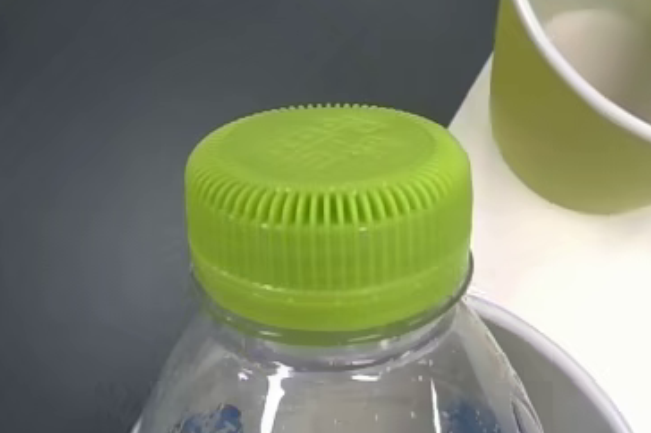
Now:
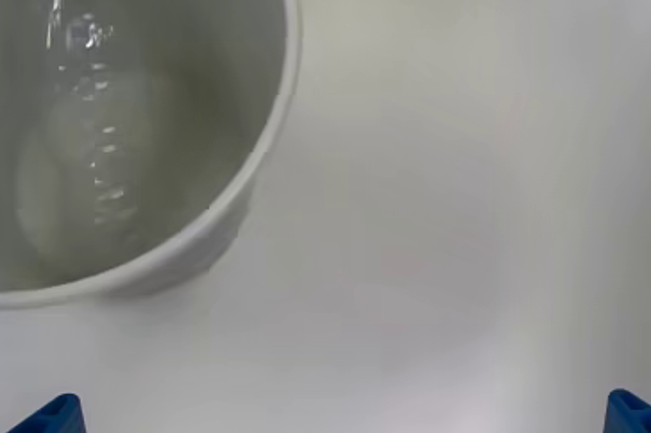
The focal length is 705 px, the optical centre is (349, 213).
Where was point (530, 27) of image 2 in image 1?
out of view
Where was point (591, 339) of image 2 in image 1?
out of view
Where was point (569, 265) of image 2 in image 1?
out of view
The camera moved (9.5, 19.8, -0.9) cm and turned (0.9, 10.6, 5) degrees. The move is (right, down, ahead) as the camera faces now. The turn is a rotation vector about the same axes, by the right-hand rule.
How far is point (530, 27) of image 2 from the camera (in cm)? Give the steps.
Match in image 1: out of view, so can't triangulate
Depth: about 53.9 cm
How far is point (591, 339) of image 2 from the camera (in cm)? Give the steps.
Match in image 1: out of view, so can't triangulate
Depth: about 48.9 cm
